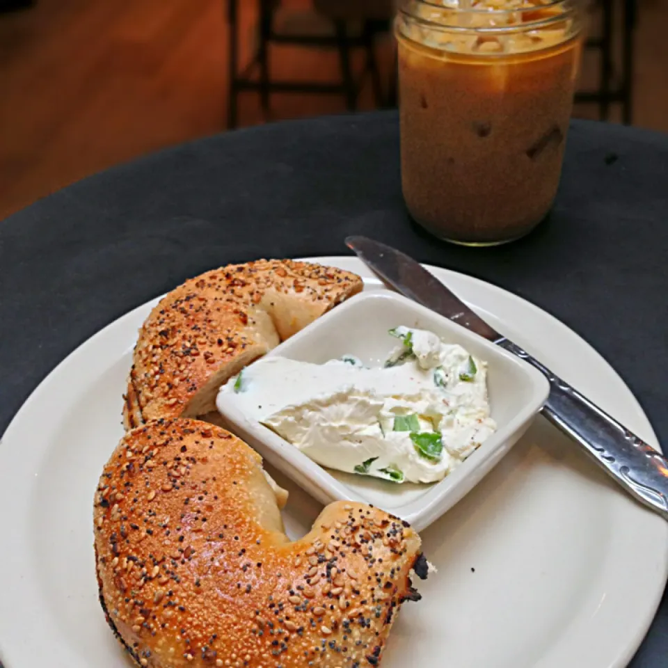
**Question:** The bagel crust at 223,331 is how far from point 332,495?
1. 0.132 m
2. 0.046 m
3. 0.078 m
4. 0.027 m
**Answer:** 3

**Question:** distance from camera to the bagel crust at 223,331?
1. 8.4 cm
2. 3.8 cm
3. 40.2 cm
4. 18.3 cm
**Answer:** 3

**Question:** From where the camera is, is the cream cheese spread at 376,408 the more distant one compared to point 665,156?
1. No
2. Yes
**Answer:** 1

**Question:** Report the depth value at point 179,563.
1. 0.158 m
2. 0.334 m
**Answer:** 2

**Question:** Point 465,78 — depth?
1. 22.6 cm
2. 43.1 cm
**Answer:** 2

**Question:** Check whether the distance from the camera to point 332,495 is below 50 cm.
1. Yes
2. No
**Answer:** 1

